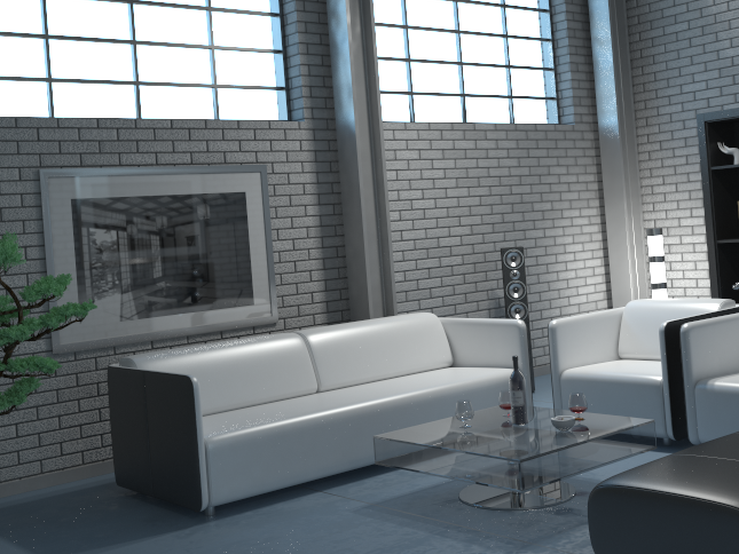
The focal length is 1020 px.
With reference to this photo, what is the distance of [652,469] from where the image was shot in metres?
3.56

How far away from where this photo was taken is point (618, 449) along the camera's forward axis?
443 centimetres

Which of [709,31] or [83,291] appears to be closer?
[83,291]

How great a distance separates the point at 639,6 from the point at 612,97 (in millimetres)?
835

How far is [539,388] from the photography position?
7.50m

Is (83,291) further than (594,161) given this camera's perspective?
No

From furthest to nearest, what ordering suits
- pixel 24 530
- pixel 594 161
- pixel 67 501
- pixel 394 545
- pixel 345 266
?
pixel 594 161 → pixel 345 266 → pixel 67 501 → pixel 24 530 → pixel 394 545

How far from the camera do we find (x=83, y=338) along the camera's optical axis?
5658 millimetres

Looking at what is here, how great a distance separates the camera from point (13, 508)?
5119 mm

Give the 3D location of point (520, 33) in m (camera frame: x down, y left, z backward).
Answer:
(-2.02, -1.26, -8.34)

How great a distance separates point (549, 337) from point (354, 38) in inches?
94.4

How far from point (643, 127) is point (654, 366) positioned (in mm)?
3466

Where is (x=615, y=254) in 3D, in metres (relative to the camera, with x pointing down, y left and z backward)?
(-0.19, -2.05, -8.48)

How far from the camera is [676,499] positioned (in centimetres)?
328

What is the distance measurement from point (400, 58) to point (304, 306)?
2.09 meters

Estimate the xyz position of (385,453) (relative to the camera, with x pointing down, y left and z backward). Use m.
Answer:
(0.82, -0.07, -4.76)

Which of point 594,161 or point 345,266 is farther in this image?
point 594,161

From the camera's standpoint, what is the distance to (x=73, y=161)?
565cm

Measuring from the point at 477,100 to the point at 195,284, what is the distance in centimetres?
304

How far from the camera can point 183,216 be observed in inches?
239

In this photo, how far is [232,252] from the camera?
628cm

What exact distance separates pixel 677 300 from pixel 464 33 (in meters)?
3.03

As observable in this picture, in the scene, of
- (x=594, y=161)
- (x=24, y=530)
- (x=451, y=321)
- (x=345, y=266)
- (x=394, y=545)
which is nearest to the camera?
(x=394, y=545)
